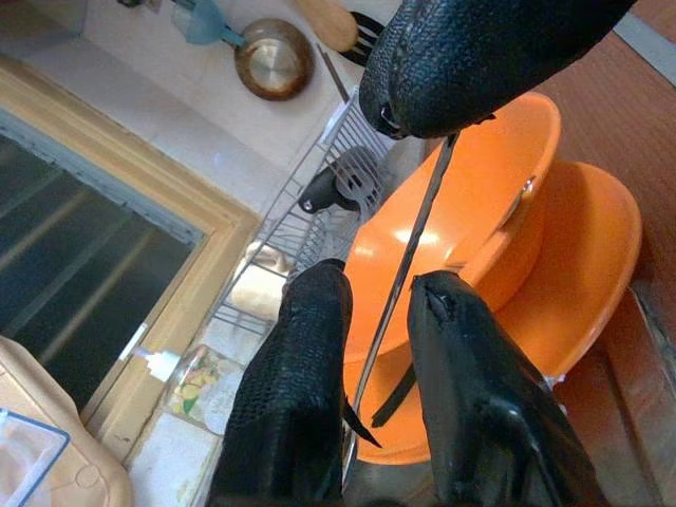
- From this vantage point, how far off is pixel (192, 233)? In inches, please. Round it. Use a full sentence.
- Measured from the camera, pixel (192, 233) is 31 inches away.
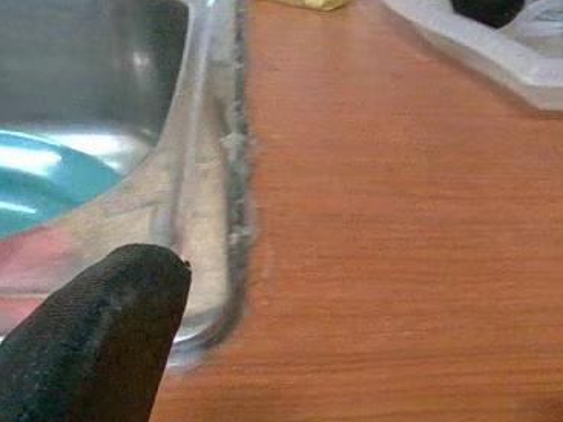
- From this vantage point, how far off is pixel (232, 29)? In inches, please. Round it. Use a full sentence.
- Measured from the camera, pixel (232, 29) is 15 inches away.
